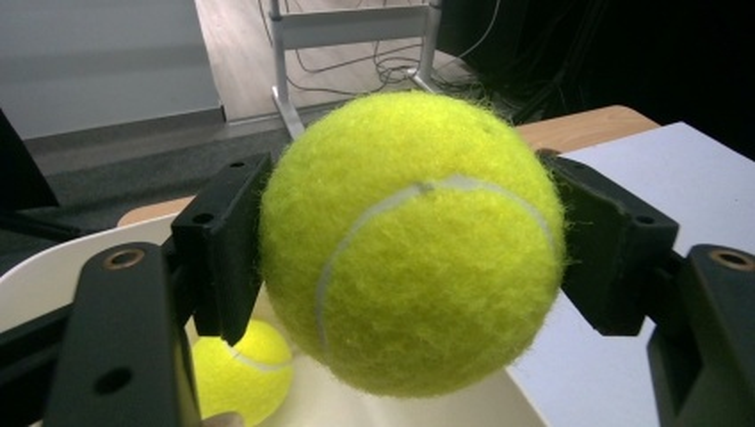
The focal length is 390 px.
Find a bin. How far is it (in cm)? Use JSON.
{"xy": [54, 274], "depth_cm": 18.0}
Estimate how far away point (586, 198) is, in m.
0.085
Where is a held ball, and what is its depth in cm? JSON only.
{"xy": [410, 244], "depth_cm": 5.5}
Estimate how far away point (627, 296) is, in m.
0.079
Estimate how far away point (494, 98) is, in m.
2.037
